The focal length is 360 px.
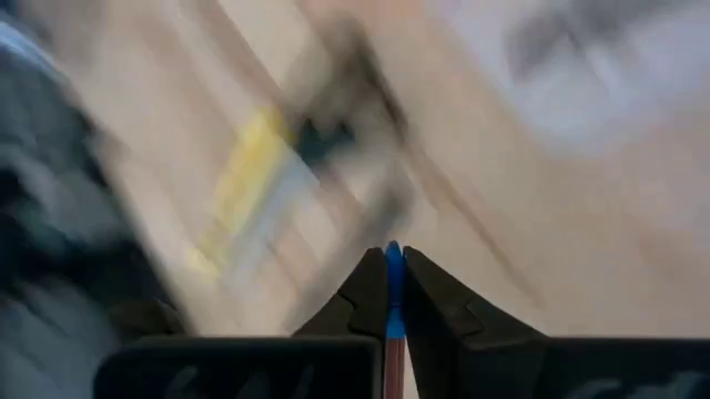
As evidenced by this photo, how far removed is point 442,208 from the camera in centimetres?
18.6

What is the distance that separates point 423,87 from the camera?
0.186m

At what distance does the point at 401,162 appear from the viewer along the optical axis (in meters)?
0.195

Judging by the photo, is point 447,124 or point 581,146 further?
point 447,124

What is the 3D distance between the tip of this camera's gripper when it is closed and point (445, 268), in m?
0.088

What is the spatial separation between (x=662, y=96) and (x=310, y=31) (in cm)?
17.8

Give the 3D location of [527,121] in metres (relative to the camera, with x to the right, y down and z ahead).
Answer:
(0.078, -0.037, 0.165)

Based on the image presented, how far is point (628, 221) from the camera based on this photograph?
0.151 metres

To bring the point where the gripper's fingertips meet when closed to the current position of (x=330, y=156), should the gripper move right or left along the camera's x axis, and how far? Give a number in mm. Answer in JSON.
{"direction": "left", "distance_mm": 27}

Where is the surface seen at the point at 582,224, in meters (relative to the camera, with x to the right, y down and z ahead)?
(0.100, 0.010, 0.159)

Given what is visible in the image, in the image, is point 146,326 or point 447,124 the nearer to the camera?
point 447,124

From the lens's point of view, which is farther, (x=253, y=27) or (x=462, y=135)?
(x=253, y=27)

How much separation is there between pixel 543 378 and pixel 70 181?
1.392ft

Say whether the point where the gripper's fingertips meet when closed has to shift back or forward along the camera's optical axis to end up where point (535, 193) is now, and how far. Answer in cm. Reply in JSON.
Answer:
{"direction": "forward", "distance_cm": 5.7}

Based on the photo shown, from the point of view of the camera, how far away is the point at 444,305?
0.070 meters

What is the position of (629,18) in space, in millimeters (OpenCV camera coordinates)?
(109, -74, 144)

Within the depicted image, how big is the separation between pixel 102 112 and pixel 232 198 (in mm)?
173

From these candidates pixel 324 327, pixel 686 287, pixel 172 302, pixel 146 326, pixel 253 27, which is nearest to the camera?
pixel 324 327

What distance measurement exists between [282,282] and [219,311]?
2.65 inches

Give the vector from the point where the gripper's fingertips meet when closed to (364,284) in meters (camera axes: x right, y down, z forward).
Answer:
(-0.009, 0.000, -0.029)

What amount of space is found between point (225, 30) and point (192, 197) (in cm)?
12.3

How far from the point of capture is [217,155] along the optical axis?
0.258m

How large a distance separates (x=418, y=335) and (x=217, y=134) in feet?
0.733

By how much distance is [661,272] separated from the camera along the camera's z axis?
0.148 meters

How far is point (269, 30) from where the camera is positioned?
230mm

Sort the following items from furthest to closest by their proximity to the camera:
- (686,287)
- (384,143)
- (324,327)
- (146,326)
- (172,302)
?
(172,302), (146,326), (384,143), (686,287), (324,327)

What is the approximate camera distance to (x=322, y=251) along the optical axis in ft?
0.727
